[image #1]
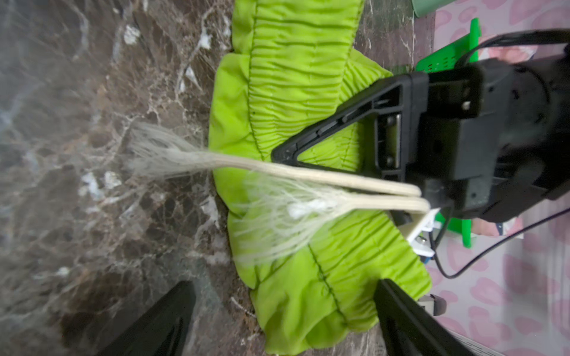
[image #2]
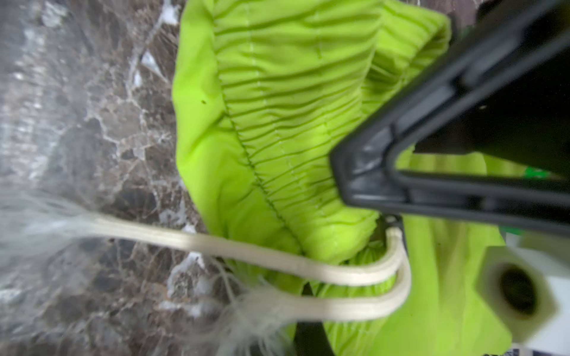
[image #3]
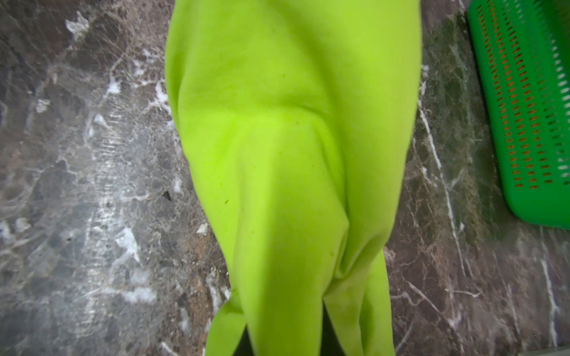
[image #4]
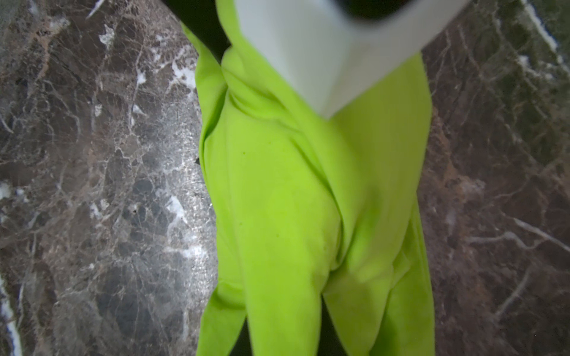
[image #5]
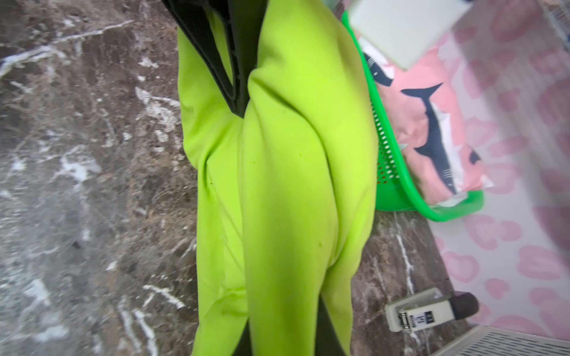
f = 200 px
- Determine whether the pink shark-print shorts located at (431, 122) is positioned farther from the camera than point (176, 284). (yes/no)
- Yes
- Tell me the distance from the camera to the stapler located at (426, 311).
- About 28 cm
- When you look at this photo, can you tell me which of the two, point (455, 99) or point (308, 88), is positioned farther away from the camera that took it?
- Point (455, 99)
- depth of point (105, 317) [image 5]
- About 16 cm
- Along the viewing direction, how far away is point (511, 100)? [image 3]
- About 24 cm
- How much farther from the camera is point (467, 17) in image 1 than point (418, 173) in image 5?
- 27 cm
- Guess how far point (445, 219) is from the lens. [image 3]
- About 21 cm
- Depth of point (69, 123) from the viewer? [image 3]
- About 12 cm
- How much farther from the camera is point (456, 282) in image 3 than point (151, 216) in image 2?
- 12 cm
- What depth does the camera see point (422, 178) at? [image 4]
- About 14 cm
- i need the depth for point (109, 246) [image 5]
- About 17 cm
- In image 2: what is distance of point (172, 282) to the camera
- About 9 cm
